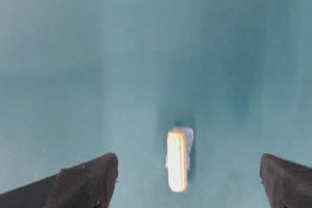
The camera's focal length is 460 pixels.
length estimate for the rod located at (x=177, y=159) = 2.7 centimeters
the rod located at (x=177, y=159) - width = 1.0 centimeters
